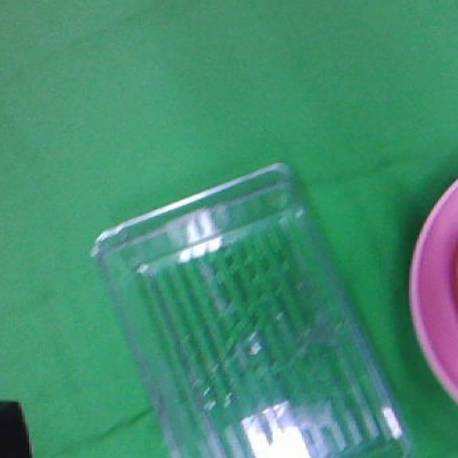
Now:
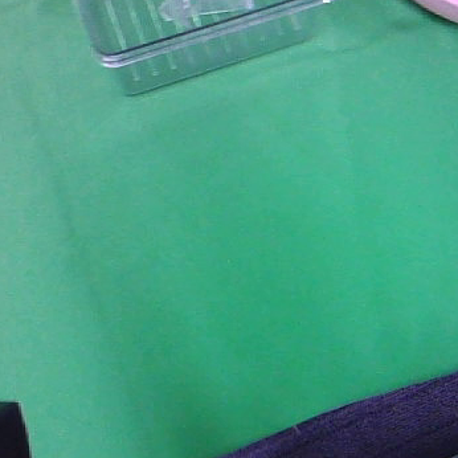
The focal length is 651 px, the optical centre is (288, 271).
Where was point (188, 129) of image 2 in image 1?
out of view
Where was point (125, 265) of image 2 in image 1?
out of view
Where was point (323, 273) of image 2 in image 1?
out of view
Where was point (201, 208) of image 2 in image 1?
out of view
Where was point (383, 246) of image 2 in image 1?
out of view
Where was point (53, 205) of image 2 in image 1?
out of view
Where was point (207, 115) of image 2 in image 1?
out of view
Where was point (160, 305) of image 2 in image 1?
out of view
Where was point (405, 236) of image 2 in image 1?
out of view
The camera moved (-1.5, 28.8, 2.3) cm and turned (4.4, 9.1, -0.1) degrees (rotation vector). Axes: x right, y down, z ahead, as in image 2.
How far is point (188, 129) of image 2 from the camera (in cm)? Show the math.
Same point in image 1: out of view, so can't triangulate
Depth by eye ≈ 37.5 cm
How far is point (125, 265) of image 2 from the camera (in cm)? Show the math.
Same point in image 1: out of view, so can't triangulate
Depth by eye ≈ 35.6 cm
